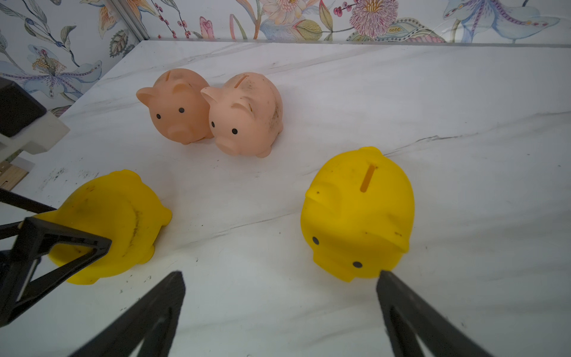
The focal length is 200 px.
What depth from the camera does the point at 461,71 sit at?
0.339 m

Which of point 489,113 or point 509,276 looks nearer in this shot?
point 509,276

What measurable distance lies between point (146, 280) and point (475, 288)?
375 mm

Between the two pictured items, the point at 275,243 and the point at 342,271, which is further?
the point at 275,243

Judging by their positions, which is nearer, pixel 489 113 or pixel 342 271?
pixel 342 271

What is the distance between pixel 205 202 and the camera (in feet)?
0.993

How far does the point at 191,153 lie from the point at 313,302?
0.951 feet

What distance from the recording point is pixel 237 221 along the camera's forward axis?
0.913 ft

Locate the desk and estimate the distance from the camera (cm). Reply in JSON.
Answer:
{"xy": [463, 123], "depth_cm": 29.0}

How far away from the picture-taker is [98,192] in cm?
21.5

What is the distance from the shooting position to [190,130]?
310mm

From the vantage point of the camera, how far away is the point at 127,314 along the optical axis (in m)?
0.068

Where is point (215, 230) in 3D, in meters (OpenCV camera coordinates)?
(-0.088, 0.076, 0.278)

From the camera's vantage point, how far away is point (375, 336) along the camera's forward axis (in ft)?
0.638

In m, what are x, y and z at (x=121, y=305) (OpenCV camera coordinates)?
(-0.198, 0.158, 0.251)

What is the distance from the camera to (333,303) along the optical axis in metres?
0.213

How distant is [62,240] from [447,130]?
450mm

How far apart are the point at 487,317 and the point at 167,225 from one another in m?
0.380
